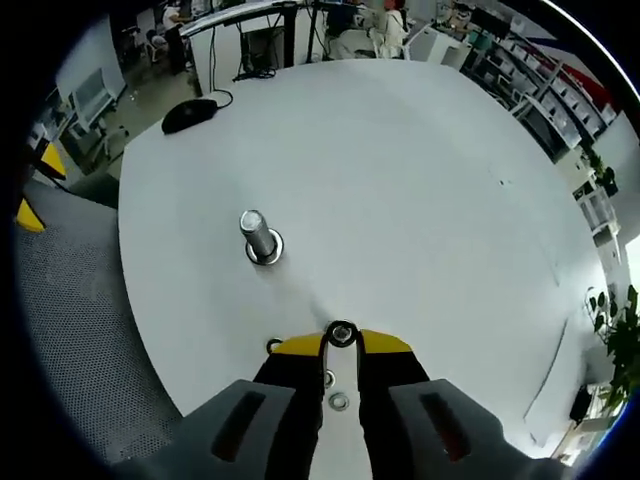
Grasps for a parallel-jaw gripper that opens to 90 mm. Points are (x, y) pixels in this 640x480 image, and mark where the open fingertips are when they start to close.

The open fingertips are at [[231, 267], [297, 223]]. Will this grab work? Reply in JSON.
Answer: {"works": true}

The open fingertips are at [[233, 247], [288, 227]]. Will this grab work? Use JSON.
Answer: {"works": true}

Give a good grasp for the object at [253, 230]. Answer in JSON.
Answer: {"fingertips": [[238, 251], [281, 225]]}

